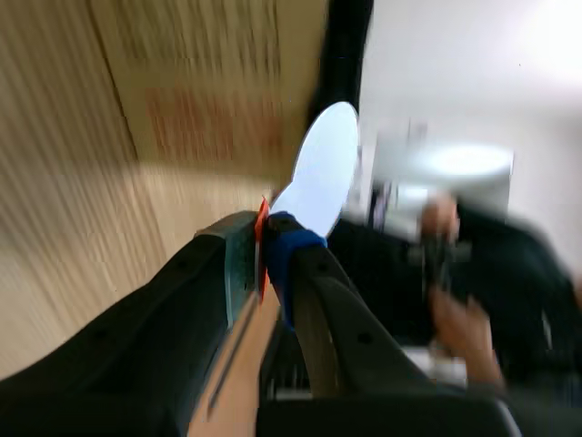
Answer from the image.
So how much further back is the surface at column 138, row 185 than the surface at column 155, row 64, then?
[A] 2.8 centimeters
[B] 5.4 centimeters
[B] 5.4 centimeters
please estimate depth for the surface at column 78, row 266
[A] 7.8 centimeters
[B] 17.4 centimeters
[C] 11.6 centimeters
[B] 17.4 centimeters
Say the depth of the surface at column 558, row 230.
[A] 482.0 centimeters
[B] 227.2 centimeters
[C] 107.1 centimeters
[B] 227.2 centimeters
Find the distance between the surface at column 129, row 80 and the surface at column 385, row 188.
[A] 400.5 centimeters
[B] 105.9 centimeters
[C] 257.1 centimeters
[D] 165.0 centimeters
[C] 257.1 centimeters
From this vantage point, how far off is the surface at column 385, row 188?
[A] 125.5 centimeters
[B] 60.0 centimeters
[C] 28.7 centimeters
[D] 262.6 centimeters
[D] 262.6 centimeters
